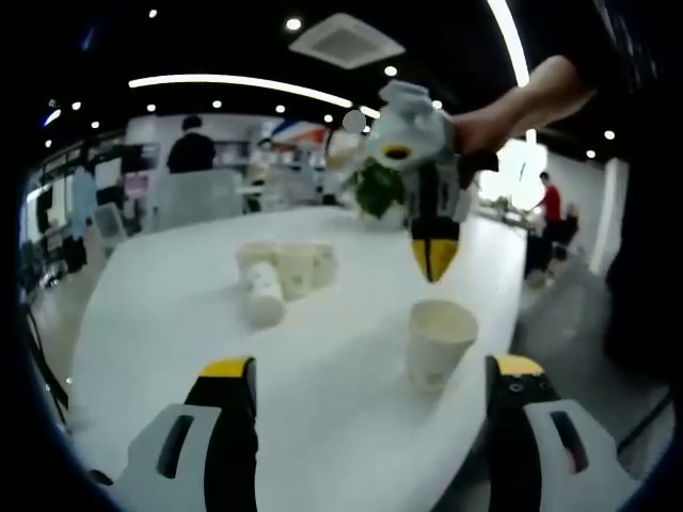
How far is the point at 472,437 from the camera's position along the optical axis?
0.156 m

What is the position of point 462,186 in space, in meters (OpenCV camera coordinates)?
(0.096, -0.076, 0.202)

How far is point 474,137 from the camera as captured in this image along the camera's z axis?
19.5cm

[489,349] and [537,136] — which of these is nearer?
[489,349]

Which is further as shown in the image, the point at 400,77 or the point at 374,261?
the point at 400,77

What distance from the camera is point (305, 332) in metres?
0.302

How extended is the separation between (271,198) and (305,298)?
8.390ft

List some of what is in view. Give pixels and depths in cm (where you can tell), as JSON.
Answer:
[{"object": "green plant", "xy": [374, 186], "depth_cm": 82.4}, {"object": "white table", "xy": [160, 320]}]

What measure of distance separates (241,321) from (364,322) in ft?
0.622

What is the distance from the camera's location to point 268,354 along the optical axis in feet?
0.819

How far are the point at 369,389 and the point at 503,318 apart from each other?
298 millimetres

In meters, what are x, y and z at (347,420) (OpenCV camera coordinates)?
(-0.017, 0.152, 0.180)

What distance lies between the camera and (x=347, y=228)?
0.912 metres

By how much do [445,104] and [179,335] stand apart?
5152 millimetres

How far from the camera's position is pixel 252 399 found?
2.96 inches

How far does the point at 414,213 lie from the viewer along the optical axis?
244mm

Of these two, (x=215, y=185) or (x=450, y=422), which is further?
(x=215, y=185)

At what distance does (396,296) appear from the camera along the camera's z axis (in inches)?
16.85
